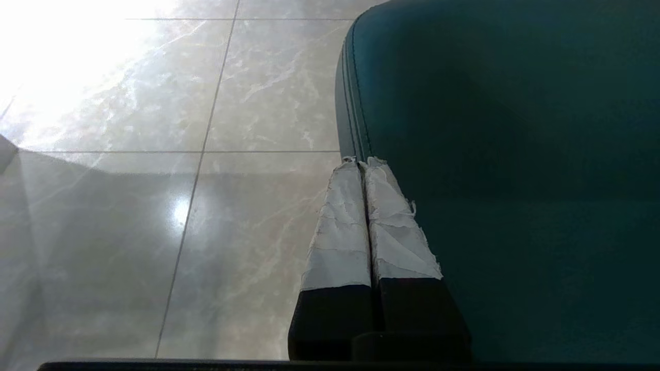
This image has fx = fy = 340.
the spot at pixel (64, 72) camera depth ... 107.4 centimetres
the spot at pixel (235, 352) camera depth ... 68.0 centimetres
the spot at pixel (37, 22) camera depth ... 119.6 centimetres
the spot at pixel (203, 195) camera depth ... 86.4 centimetres
